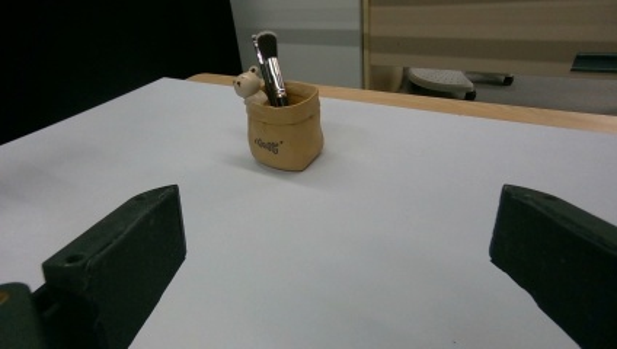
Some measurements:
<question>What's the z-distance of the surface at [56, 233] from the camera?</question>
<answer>approximately 0.302m</answer>
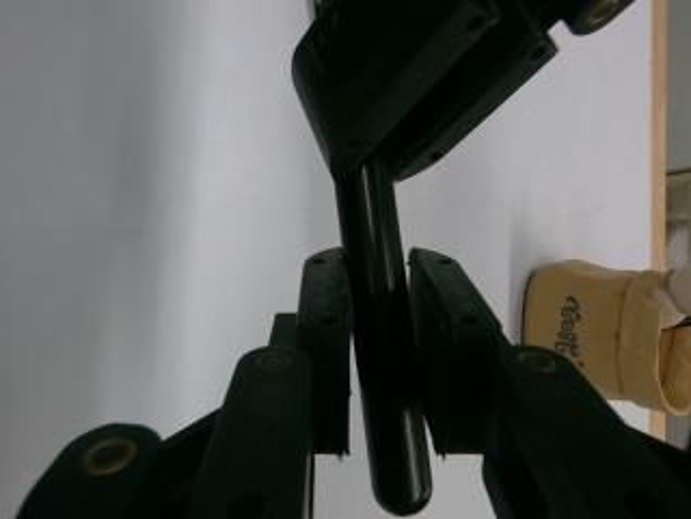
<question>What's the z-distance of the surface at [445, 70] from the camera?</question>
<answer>approximately 0.065m</answer>
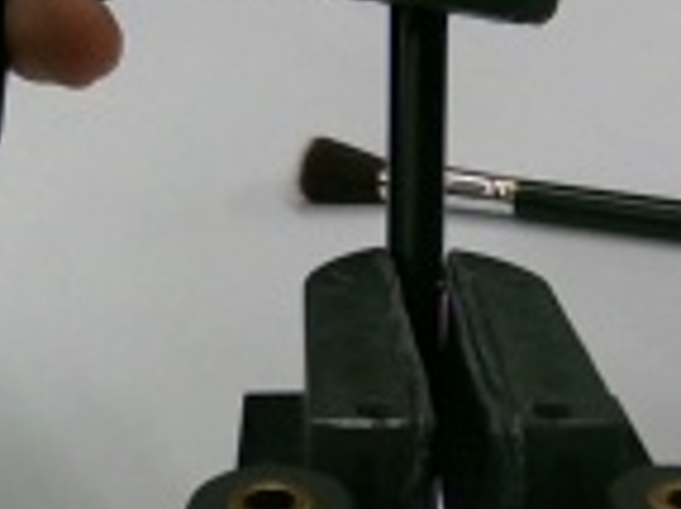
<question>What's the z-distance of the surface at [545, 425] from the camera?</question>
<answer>approximately 0.075m</answer>
